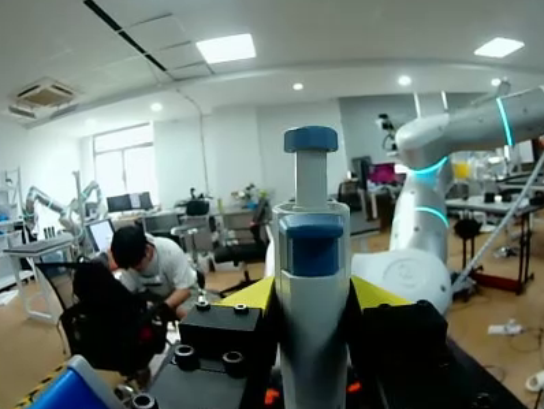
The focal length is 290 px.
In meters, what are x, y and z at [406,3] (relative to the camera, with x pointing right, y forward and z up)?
(1.207, 2.001, 1.854)

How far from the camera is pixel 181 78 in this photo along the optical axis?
11.746ft

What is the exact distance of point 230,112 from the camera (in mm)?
5125

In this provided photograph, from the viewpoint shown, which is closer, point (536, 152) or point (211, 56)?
point (211, 56)

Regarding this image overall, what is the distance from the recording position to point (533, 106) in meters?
0.350

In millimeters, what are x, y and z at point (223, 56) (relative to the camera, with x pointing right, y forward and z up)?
(-607, 3025, 1680)

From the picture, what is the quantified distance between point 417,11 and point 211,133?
3.984m

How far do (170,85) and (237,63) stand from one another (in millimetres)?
1009

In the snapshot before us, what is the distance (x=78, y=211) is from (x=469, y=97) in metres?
7.177

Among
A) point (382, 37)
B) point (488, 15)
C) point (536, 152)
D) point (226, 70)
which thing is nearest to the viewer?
point (488, 15)

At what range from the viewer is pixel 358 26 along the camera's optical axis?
2.535m

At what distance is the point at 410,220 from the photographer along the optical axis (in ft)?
1.418

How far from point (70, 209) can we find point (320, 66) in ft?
11.262

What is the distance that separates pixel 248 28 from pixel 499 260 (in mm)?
3590

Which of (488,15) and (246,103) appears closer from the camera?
(488,15)

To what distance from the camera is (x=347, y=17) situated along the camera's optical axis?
233.3 cm

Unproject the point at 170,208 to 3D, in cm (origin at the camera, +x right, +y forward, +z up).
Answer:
(-191.9, 524.7, -11.1)

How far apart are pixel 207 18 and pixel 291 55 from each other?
1390 mm

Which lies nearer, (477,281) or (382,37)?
(477,281)

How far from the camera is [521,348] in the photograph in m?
1.075

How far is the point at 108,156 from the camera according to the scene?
5.311 meters

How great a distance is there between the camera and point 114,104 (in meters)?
3.687

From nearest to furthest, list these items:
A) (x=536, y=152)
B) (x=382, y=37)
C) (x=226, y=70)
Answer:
(x=382, y=37) < (x=226, y=70) < (x=536, y=152)
